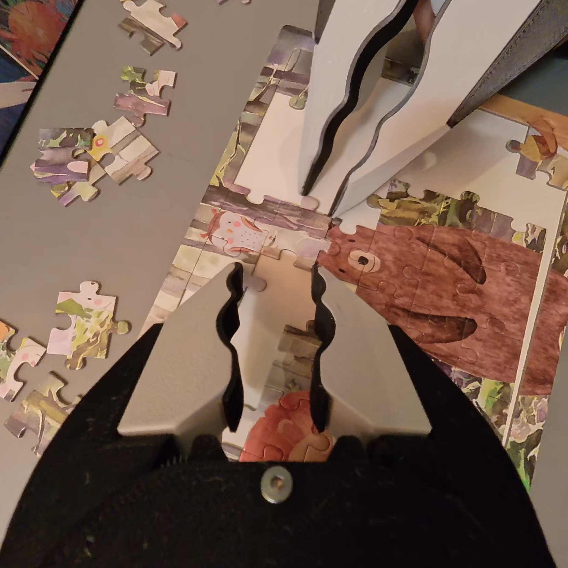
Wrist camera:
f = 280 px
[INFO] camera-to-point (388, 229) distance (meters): 0.163
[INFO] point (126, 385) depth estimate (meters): 0.071
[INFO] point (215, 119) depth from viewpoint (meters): 0.177
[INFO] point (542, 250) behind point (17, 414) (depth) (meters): 0.023
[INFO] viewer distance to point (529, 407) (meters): 0.144
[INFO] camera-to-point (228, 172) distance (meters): 0.169
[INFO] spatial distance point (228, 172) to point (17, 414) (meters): 0.173
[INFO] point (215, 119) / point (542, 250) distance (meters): 0.210
